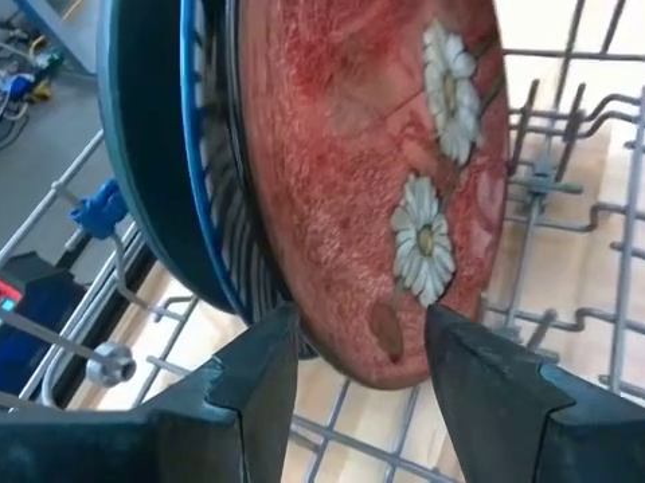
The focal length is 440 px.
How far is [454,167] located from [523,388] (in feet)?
0.547

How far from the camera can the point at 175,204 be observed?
13.3 cm

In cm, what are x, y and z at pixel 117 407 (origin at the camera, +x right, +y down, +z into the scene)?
(-13.0, 10.5, 27.3)

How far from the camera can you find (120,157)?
0.126 meters

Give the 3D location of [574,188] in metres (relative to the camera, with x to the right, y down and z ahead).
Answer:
(0.149, -0.031, 0.255)

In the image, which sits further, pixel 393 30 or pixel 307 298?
pixel 393 30

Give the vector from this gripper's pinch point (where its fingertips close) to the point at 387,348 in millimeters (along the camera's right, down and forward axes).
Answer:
(14, 20, 52)

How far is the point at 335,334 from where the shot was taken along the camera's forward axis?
13.6 cm

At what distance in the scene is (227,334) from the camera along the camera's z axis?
275 mm

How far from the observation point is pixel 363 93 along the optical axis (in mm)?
160

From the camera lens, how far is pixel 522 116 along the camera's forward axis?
0.931 ft

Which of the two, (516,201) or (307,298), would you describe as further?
(516,201)

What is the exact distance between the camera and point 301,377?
252 millimetres

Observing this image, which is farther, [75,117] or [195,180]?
[75,117]

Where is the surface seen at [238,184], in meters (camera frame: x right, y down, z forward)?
(-0.020, -0.013, 0.101)

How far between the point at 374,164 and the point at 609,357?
16.3cm

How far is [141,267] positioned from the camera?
1.026 feet

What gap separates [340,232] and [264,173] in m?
0.048

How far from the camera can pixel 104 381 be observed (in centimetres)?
25.9

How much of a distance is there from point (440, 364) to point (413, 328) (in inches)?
3.41

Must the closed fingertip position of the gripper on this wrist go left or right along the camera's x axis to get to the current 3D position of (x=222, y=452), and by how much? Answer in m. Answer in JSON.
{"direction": "left", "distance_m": 0.022}

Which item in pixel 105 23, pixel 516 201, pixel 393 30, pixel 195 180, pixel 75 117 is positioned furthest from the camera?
pixel 75 117

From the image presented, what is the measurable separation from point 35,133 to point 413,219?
2.152 meters

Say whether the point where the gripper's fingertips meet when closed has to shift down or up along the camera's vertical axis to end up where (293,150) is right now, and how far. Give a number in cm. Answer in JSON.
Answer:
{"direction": "up", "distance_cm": 4.6}

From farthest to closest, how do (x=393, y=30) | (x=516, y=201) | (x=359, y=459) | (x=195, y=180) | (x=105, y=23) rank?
(x=516, y=201) → (x=359, y=459) → (x=393, y=30) → (x=105, y=23) → (x=195, y=180)

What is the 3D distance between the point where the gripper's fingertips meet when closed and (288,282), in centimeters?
2.2

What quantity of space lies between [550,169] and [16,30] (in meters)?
2.668
